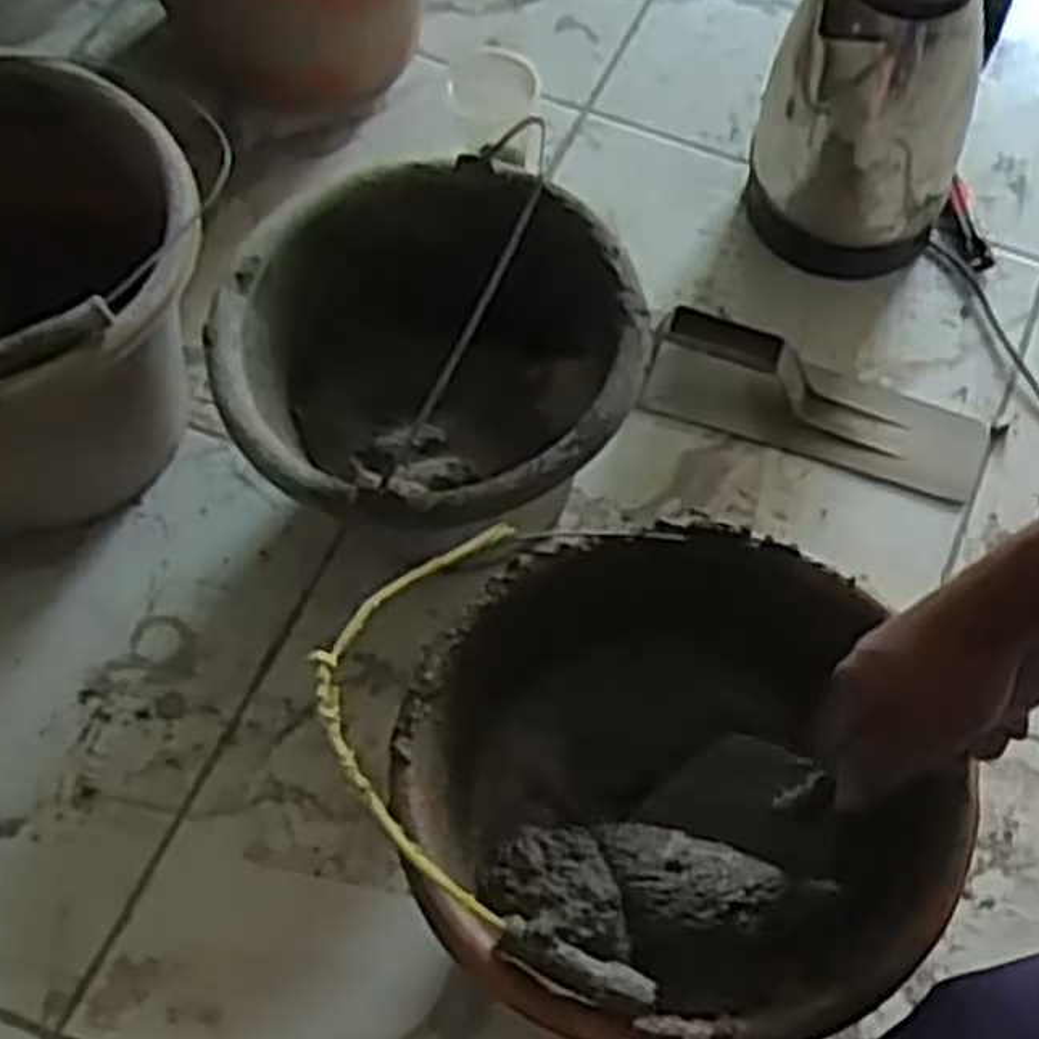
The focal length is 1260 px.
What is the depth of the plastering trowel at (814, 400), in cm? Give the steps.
Opposite edges: (653, 353), (987, 458)
Actual span ≈ 25.3 cm
Apparent span = √((987 − 653)² + (458 − 353)²) = 350 px
Distance from the camera = focal length × actual span / apparent span = 1260 × 25.3 / 350 = 91.1 cm
